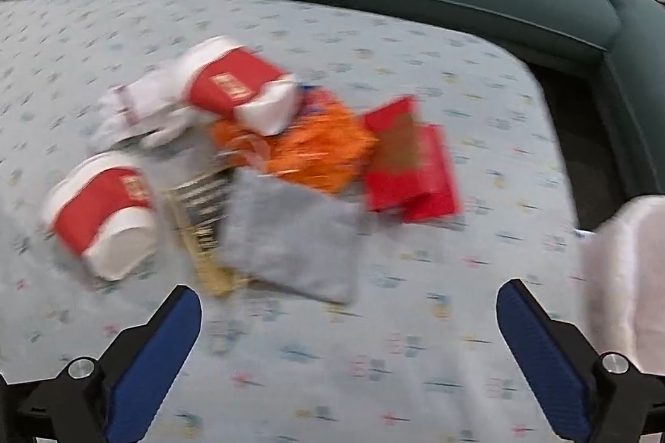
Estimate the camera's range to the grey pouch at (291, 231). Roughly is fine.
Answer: Approximately 262 mm.
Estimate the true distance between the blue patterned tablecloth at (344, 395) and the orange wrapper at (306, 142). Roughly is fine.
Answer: I get 174 mm.
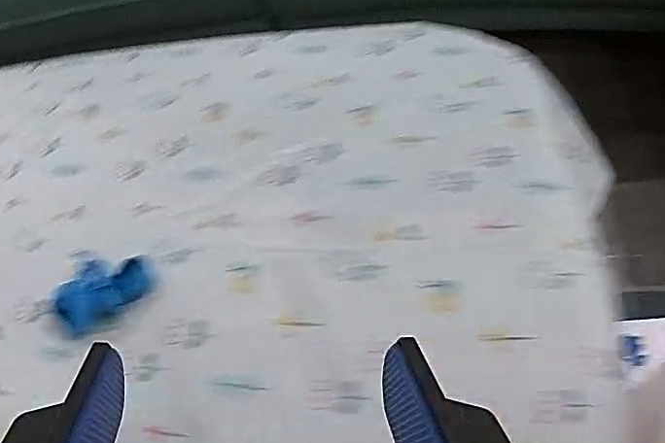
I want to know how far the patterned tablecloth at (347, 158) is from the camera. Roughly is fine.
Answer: Somewhere near 341 mm.
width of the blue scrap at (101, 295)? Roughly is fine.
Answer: Roughly 35 mm.
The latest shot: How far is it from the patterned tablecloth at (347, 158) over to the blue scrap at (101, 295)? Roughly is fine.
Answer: I get 155 mm.
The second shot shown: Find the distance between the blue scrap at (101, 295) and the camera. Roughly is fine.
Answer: Somewhere near 291 mm.
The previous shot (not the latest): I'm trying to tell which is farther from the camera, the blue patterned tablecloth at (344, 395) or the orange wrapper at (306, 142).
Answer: The orange wrapper, by depth.
